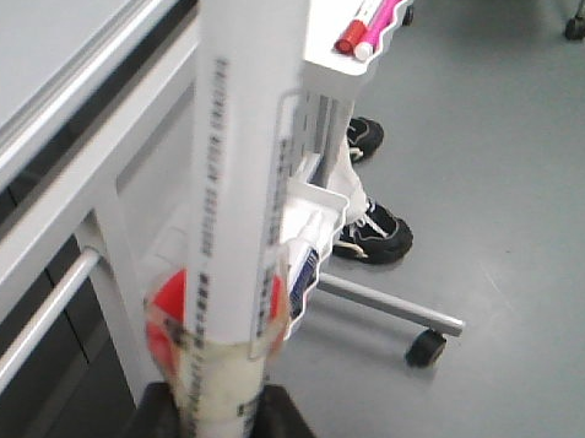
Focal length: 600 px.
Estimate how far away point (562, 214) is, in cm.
128.4
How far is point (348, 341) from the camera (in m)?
1.099
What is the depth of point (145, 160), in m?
0.345
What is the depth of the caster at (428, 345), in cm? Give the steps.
Actual size ~ 7.4 cm
Endpoints: (415, 366), (437, 332)
Size in the image = sqrt((437 - 415)**2 + (366 - 332)**2) = 40 px
Depth = focal length * actual size / size in the image = 600 * 7.4 / 40 = 111.0 cm
